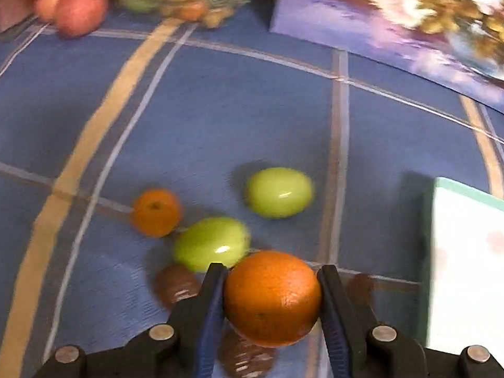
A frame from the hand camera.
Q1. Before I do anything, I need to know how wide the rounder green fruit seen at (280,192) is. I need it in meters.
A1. 0.038 m

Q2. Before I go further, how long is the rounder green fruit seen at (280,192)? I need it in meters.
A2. 0.055 m

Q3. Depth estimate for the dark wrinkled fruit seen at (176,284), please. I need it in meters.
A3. 0.188 m

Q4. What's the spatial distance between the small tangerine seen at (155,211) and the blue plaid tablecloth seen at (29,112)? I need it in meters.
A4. 0.206 m

